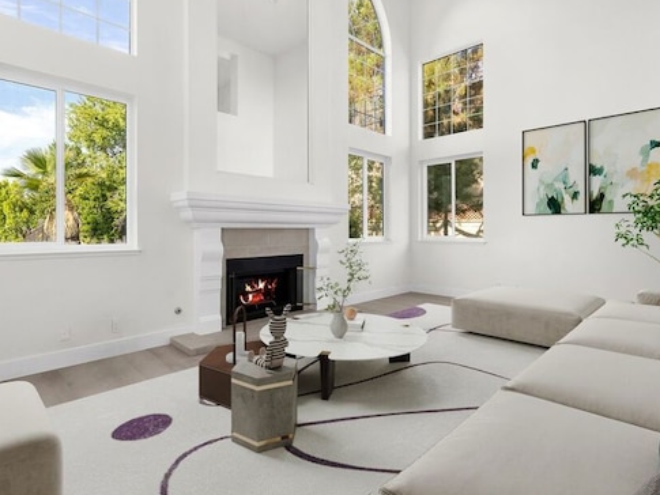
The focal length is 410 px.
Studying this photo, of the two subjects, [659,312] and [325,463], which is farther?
[659,312]

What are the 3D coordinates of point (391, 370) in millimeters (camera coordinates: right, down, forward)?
(450, 909, 3130)

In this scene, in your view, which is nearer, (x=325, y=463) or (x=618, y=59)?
(x=325, y=463)

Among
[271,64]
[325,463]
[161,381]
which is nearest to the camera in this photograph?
[325,463]

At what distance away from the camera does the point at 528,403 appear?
1566 millimetres

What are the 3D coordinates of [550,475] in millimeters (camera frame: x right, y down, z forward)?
(557, 576, 1095)

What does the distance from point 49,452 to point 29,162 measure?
2.59 meters

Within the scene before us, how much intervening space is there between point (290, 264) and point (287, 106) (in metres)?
1.87

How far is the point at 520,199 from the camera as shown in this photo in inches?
221

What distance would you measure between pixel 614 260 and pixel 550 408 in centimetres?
426

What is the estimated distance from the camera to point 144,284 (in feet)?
12.0

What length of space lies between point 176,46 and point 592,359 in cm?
404

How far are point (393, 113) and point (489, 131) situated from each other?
4.85ft

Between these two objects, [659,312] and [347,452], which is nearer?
[347,452]

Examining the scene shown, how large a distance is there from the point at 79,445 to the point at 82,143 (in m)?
2.41

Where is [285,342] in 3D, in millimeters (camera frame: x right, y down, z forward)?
(-227, 468, 2076)

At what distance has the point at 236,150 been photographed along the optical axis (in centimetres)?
430

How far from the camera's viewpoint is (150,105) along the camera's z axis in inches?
143

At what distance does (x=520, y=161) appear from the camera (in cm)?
560

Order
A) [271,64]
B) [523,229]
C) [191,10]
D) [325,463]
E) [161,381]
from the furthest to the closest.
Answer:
[523,229] → [271,64] → [191,10] → [161,381] → [325,463]

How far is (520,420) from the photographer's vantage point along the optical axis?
1403 millimetres

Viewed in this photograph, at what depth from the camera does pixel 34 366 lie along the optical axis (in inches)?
120

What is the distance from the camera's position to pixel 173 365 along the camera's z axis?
3.29m
